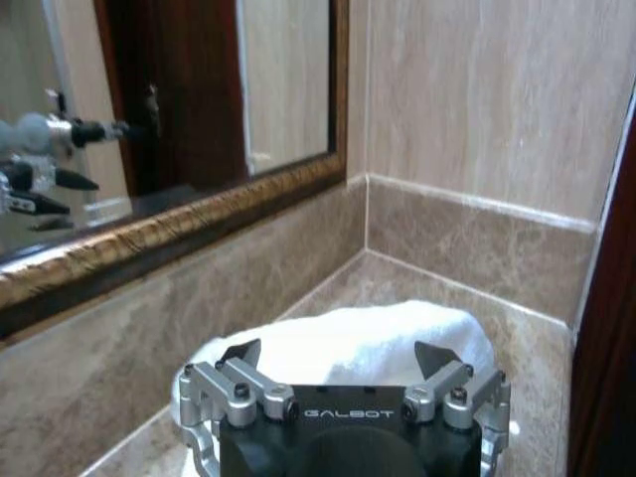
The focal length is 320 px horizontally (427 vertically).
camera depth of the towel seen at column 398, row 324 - 274 mm
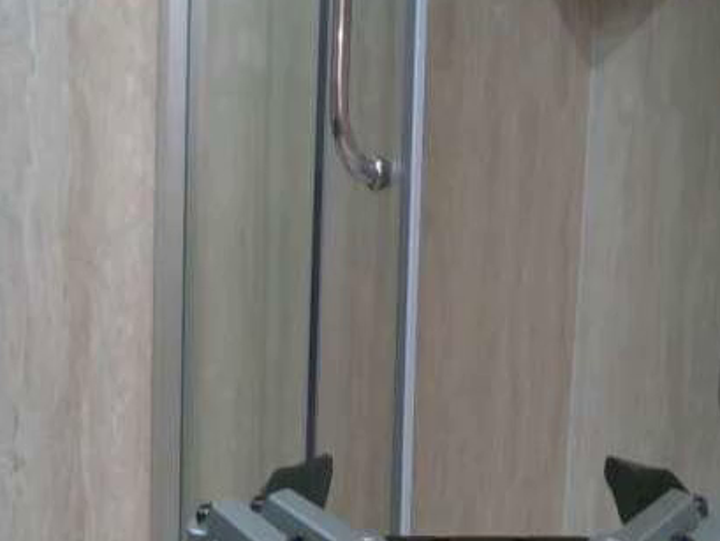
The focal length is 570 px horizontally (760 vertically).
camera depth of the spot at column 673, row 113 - 1020 mm
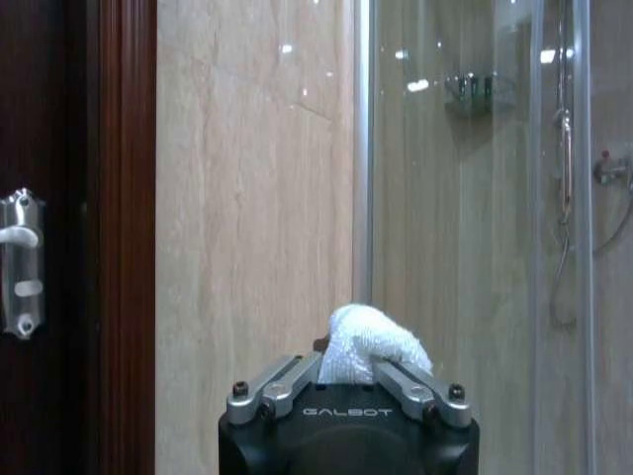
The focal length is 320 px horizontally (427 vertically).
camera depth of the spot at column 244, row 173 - 576 mm
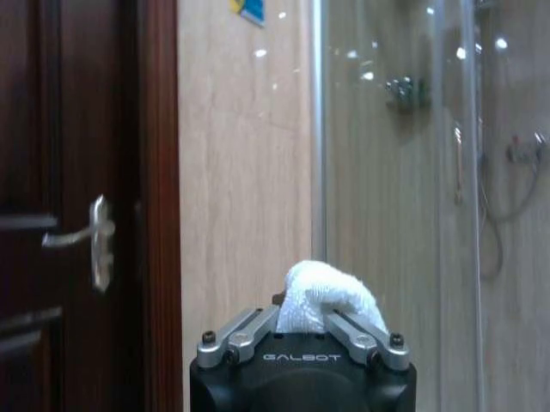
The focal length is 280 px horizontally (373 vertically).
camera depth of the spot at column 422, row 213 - 762 mm
